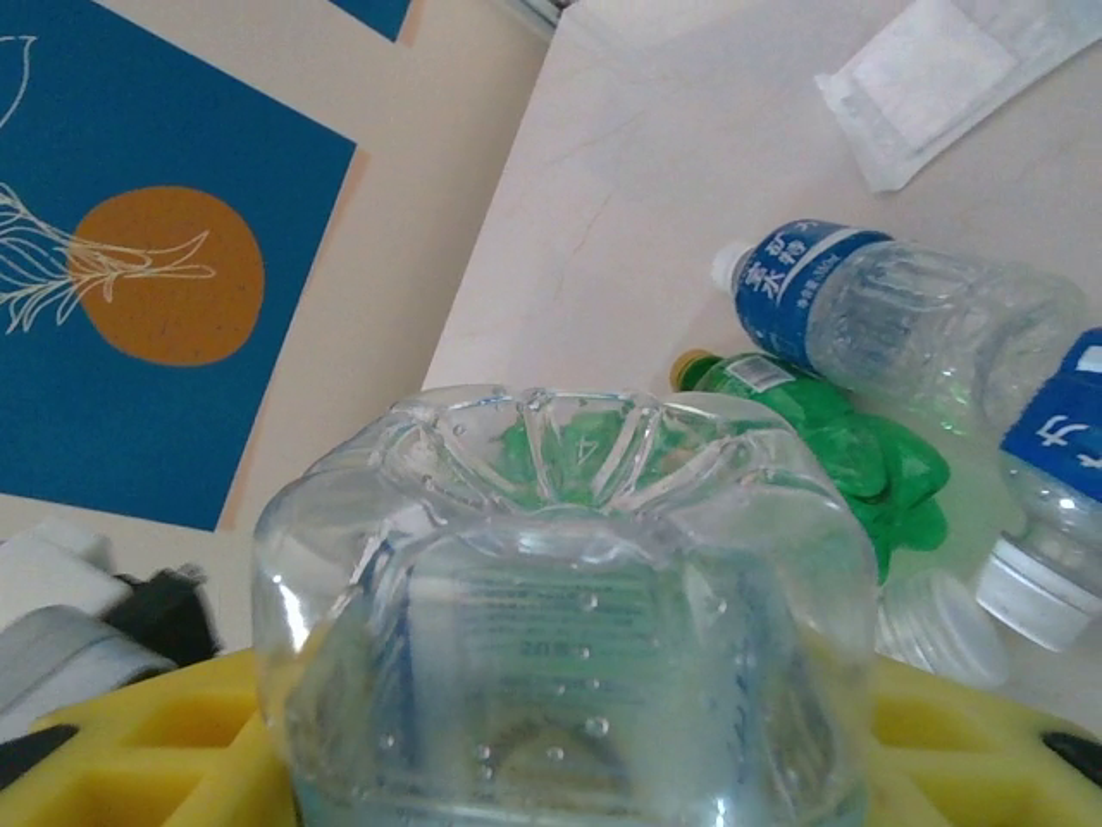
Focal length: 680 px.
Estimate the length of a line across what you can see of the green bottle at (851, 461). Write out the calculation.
Physical size ≈ 11.1 cm
Edges: (737, 356), (940, 543)
Apparent size = √((940 − 737)² + (543 − 356)²) = 276 px
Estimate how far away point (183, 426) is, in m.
0.626
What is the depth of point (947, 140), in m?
0.305
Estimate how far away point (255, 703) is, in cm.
7.1
